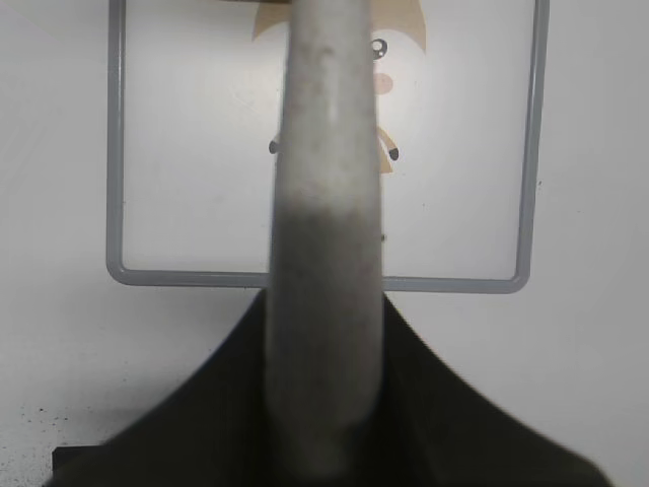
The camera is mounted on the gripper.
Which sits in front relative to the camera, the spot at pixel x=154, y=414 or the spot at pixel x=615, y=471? Measured from the camera, the closer of the spot at pixel x=154, y=414 and the spot at pixel x=615, y=471 is the spot at pixel x=154, y=414.
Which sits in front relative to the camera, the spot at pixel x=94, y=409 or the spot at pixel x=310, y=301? Measured from the camera, the closer of the spot at pixel x=94, y=409 and the spot at pixel x=310, y=301 is the spot at pixel x=310, y=301.
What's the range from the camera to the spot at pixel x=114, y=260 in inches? The camera is separated from the spot at pixel x=114, y=260 by 10 inches.
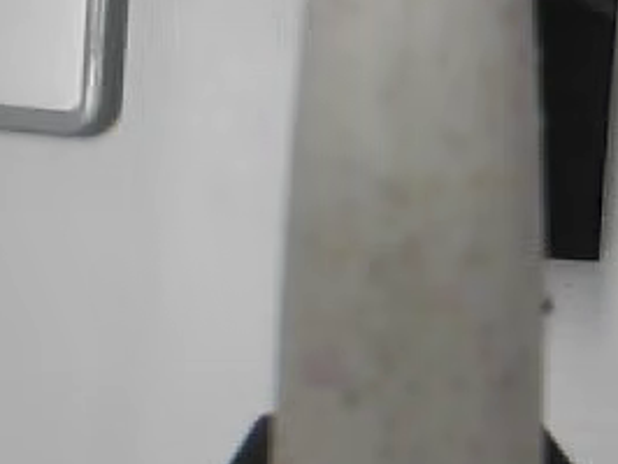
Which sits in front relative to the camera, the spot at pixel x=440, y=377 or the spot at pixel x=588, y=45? Measured from the camera, the closer of the spot at pixel x=440, y=377 and the spot at pixel x=588, y=45 is the spot at pixel x=440, y=377.
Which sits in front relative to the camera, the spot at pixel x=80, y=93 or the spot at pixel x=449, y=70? Measured from the camera, the closer of the spot at pixel x=80, y=93 and the spot at pixel x=449, y=70 is the spot at pixel x=449, y=70.
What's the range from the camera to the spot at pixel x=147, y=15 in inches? The camera is separated from the spot at pixel x=147, y=15 by 16 inches.
